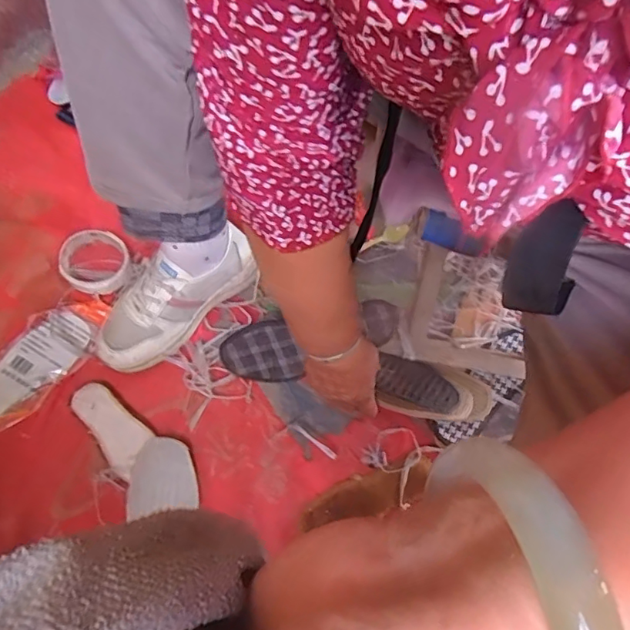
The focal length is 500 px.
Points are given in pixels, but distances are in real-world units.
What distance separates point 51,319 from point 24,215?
17.9 centimetres

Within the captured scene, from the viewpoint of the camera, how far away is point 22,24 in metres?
0.86

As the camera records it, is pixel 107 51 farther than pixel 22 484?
No

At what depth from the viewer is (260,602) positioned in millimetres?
119

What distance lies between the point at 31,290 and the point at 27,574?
66.4 centimetres

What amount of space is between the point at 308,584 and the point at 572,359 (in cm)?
22.2

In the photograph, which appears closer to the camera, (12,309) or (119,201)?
(119,201)

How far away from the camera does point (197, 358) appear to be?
63.6 cm

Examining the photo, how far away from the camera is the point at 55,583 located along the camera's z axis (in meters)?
0.10

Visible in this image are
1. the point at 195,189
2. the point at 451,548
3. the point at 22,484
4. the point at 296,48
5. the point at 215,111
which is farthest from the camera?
the point at 22,484

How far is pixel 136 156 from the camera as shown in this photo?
481 mm

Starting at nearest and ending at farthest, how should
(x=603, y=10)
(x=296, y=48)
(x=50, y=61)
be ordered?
1. (x=603, y=10)
2. (x=296, y=48)
3. (x=50, y=61)

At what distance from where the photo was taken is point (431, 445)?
597mm

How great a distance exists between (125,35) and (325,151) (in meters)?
0.17

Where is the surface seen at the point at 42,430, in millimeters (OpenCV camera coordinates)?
(-325, 142, 609)

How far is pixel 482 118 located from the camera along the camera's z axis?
0.589 feet

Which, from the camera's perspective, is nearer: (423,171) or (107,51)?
(107,51)

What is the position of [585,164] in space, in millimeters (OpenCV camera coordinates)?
(98, -53, 185)

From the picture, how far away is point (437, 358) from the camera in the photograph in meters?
0.64

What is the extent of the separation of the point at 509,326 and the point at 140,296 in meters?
0.49

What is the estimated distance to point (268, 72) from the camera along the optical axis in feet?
0.89

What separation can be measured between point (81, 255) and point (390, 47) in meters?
0.61

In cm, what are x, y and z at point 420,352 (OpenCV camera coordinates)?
(13.8, 5.1, 64.6)
